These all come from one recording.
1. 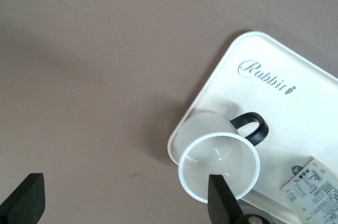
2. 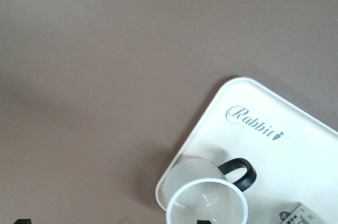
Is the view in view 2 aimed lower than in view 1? no
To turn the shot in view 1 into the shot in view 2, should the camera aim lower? no
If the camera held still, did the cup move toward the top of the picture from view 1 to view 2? no
